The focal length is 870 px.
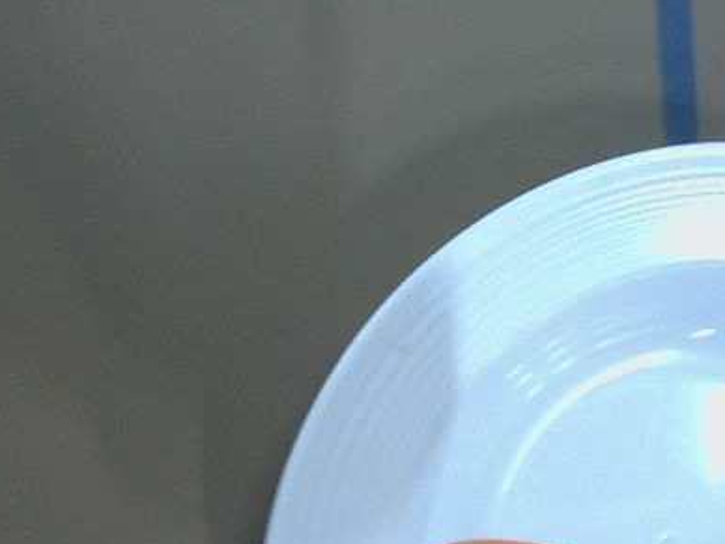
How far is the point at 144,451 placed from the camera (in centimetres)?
24.4

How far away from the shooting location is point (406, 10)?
8.91 inches

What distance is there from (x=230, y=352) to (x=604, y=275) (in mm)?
102

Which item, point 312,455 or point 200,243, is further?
point 200,243

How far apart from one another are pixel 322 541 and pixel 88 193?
108 mm

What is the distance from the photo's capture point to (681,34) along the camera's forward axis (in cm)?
22.6

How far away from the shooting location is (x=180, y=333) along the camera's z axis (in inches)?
9.44

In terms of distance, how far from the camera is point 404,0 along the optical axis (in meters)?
0.23

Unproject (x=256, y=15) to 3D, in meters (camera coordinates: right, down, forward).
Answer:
(-0.028, -0.067, 0.227)

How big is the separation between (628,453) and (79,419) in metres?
0.15

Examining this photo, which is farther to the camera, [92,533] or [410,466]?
[92,533]

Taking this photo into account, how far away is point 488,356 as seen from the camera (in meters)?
0.22

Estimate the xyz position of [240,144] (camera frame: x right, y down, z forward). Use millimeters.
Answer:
(-32, -34, 232)

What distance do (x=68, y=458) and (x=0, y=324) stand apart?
0.04 m

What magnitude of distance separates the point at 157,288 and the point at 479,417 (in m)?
0.09

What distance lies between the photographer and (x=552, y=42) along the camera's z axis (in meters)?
0.23

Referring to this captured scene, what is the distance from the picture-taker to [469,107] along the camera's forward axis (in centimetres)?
23.0

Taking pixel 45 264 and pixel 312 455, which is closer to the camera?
pixel 312 455

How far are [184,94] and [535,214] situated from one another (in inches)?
3.82

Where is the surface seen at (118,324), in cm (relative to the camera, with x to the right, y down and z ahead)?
(-6.5, 1.4, 23.9)

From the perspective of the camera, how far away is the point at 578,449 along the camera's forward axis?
0.23 meters
